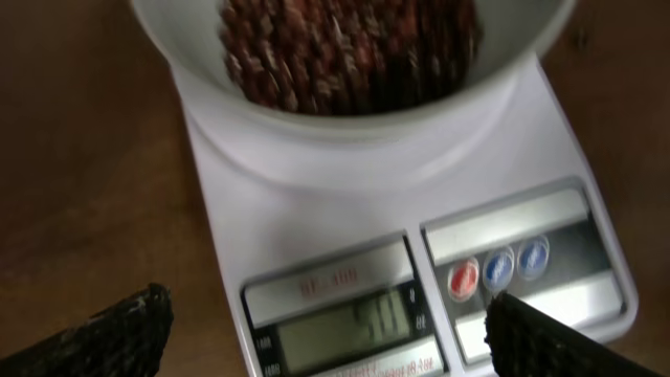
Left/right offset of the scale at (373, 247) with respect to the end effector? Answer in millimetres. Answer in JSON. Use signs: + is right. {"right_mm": 15}
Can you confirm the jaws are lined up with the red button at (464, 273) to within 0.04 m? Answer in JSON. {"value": false}
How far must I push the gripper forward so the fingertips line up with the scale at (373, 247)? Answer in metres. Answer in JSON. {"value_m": 0.04}
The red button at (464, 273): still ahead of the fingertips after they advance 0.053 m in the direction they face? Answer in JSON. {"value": false}
